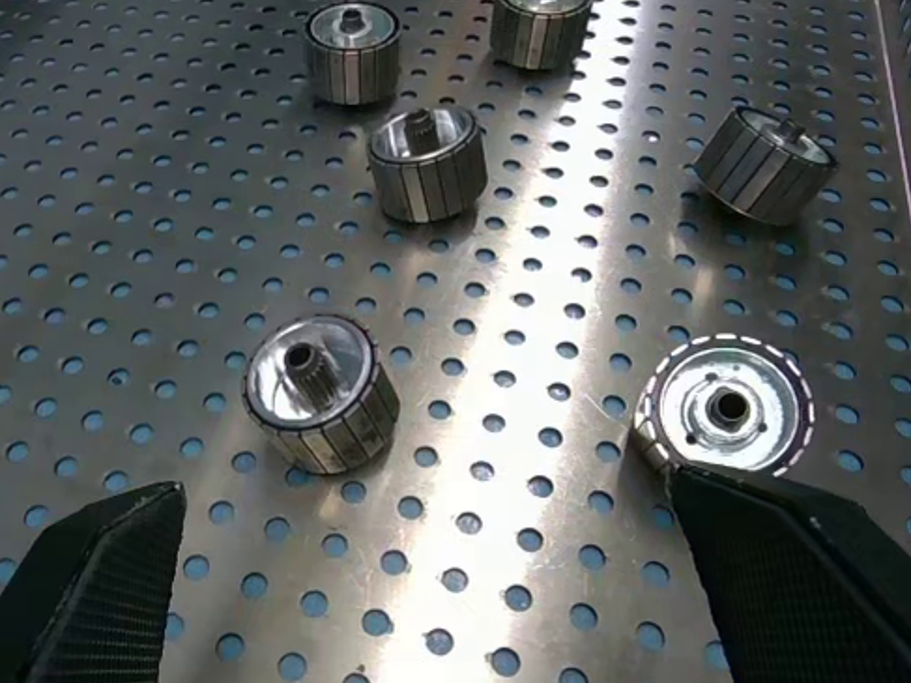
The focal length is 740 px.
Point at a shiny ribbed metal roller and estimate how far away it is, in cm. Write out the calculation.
Location: (760, 165)
Edges: (716, 132), (810, 199)
Apparent span = √((810 − 716)² + (199 − 132)²) = 115 px
Actual span ≈ 3.5 cm
Distance from the camera = focal length × actual span / apparent span = 740 × 3.5 / 115 = 22.5 cm
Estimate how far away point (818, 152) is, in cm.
22.6
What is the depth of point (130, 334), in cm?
22.2
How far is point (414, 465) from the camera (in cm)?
19.5
